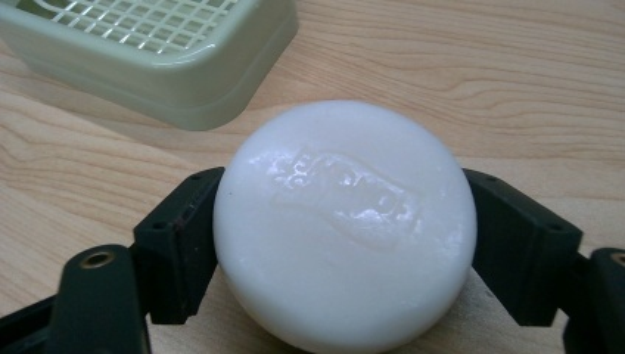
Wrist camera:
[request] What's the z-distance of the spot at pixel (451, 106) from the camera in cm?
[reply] 13.2 centimeters
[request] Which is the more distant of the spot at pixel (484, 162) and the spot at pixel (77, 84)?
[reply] the spot at pixel (77, 84)
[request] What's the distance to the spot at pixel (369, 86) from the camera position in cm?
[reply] 13.9 centimeters
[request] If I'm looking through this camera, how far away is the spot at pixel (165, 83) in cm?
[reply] 11.0 centimeters
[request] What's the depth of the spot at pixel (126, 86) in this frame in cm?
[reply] 12.2 centimeters
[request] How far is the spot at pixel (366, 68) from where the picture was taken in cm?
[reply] 14.4 centimeters
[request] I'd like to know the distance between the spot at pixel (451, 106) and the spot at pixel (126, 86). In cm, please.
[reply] 12.9 centimeters
